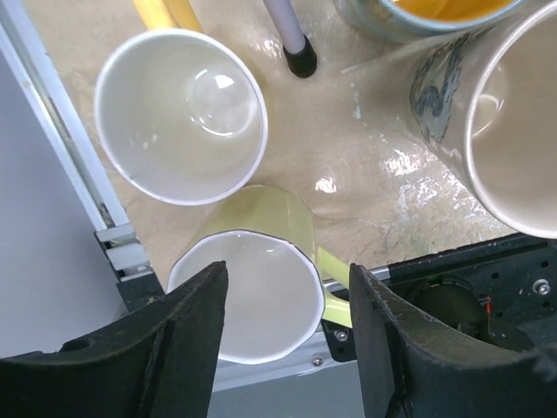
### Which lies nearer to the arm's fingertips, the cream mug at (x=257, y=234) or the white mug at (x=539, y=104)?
The cream mug — that one's closer.

